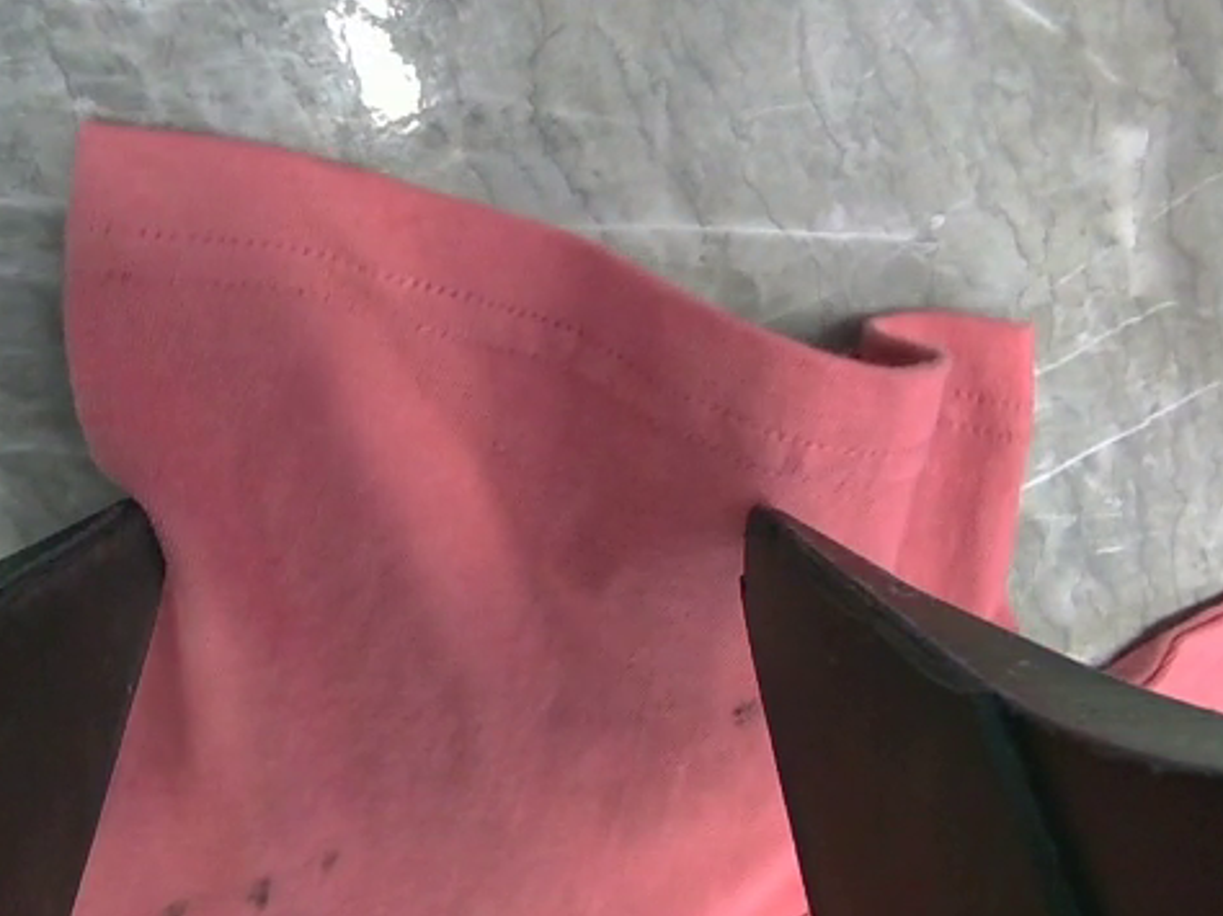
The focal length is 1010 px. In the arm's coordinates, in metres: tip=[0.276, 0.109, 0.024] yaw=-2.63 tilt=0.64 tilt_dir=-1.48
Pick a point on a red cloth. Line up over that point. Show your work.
Red cloth: at (445, 772)
Going straight down, the gripper lands at: (433, 501)
Gap right in the image ≈ 0.002 m
Gap up in the image ≈ -0.052 m
Image right, in the arm's axes = (cos(yaw), sin(yaw)) = (cos(-2.63), sin(-2.63)) = (-0.872, -0.490)
Image up, in the arm's axes = (-sin(yaw), cos(yaw)) = (0.490, -0.872)
Move = gap right × image right + gap up × image up = 0.002 × (-0.872, -0.490) + (-0.052) × (0.490, -0.872) = (-0.027, 0.044) m
Target = tip + move = (0.276, 0.109) + (-0.027, 0.044) = (0.249, 0.153) m
Length of the move = √((-0.027)² + 0.044²) = 0.052 m
Lined up before the move (within 0.02 m)? 0.052 ≥ 0.02, so no
